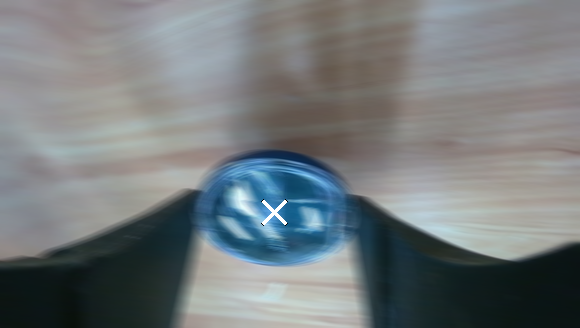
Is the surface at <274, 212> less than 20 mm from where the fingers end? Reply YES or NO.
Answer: YES
